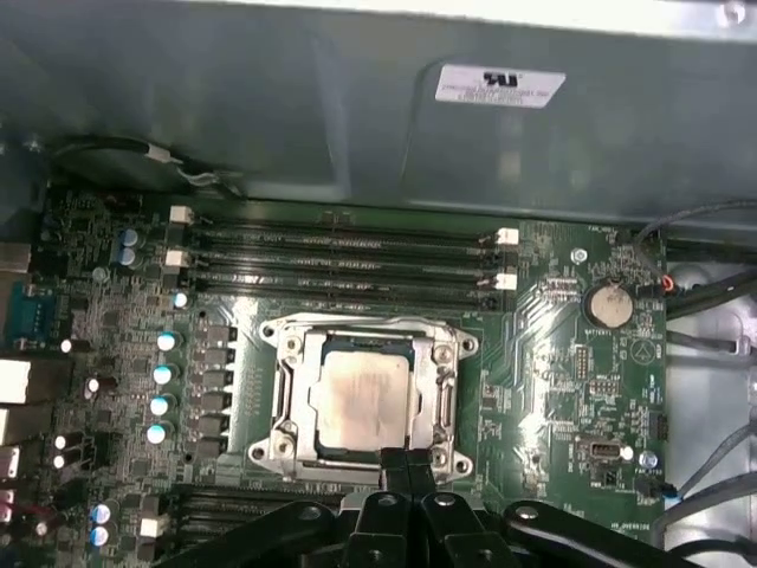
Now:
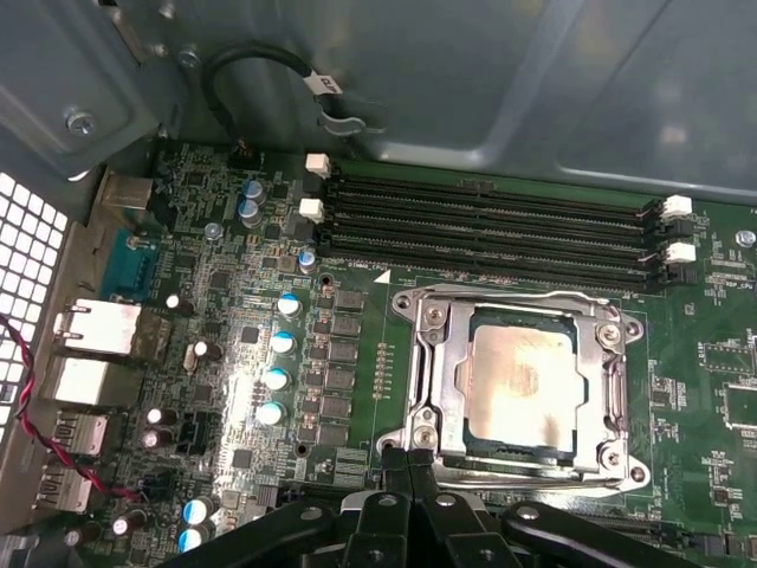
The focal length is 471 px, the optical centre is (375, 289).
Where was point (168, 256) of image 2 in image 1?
[64, 299]
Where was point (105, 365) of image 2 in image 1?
[7, 411]
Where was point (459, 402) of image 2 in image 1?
[312, 417]
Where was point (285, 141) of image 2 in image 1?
[158, 186]
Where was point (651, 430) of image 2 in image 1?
[478, 430]
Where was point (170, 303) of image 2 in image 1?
[64, 348]
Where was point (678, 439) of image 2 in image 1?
[500, 436]
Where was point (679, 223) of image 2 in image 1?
[505, 255]
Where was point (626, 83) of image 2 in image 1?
[422, 156]
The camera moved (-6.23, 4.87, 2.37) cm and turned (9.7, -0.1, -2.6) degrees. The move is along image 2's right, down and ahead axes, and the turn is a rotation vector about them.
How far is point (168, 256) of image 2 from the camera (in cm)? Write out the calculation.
In image 1: (64, 299)
Lens distortion: small
Without the rotation = (64, 299) rotated by (-9.7, 0.1, 2.6) degrees = (58, 365)
Disparity in x = 58 - 168 = -110 px
Pixels from centre = 58 - 375 = -317 px
Depth = (focal length × move right - pixels from centre × move ahead) / disparity = (471 × (-6.23) - (-317) × 2.37) / (-110) = (-2934.33 - (-751.29)) / (-110) = -2183.04 / (-110) = 19.8 cm
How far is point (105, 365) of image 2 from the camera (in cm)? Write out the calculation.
In image 1: (7, 411)
Lens distortion: small
Without the rotation = (7, 411) rotated by (-9.7, 0.1, 2.6) degrees = (-20, 482)
Disparity in x = -20 - 105 = -125 px
Pixels from centre = -20 - 375 = -395 px
Depth = (focal length × move right - pixels from centre × move ahead) / disparity = (471 × (-6.23) - (-395) × 2.37) / (-125) = (-2934.33 - (-936.15)) / (-125) = -1998.18 / (-125) = 16.0 cm
